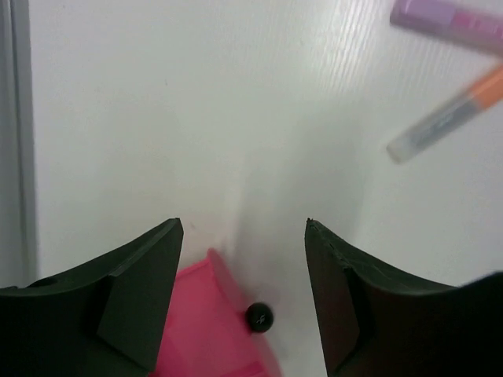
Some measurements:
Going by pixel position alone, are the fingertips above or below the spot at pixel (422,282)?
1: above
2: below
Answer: 1
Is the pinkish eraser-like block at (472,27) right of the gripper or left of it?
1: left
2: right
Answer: 2
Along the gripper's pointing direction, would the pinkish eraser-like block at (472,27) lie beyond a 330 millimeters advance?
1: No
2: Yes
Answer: 1
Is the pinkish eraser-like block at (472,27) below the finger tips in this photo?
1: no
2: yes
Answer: 1
